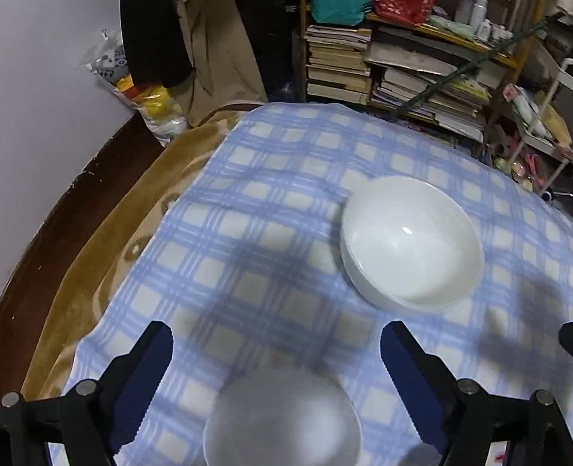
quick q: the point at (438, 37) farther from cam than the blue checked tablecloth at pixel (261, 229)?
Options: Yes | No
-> Yes
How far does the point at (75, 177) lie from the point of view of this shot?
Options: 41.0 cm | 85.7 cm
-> 85.7 cm
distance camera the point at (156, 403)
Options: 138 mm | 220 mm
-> 220 mm
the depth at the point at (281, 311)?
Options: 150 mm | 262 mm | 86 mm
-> 262 mm
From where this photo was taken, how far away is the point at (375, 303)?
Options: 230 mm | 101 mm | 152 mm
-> 230 mm
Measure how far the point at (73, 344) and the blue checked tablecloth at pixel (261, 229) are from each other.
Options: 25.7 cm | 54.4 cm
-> 25.7 cm
